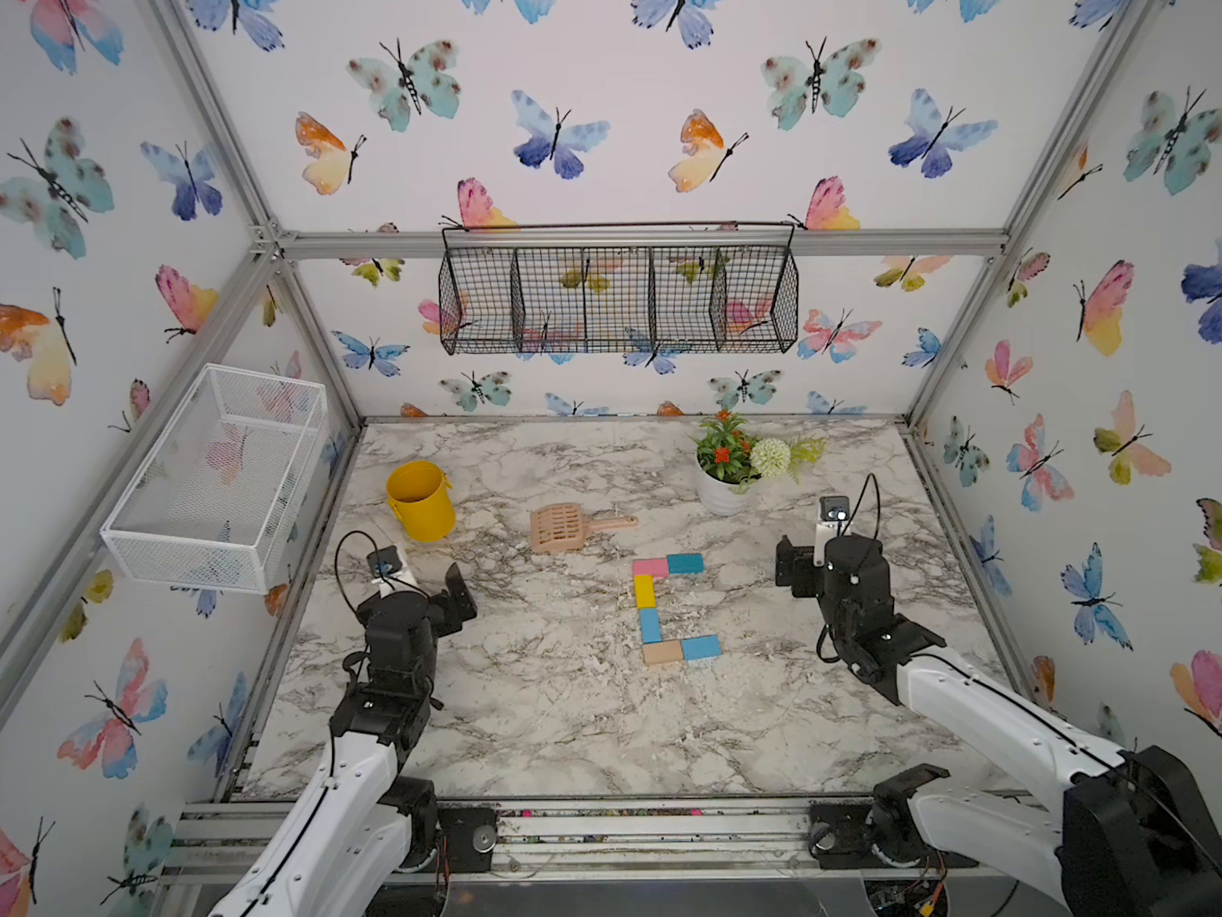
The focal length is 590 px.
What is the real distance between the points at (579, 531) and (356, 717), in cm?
51.1
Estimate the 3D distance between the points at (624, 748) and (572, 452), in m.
0.564
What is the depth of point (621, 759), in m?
0.820
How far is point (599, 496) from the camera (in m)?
1.114
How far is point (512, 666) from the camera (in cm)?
90.5
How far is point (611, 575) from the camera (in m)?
1.002
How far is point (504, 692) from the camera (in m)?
0.880
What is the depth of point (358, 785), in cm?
53.1
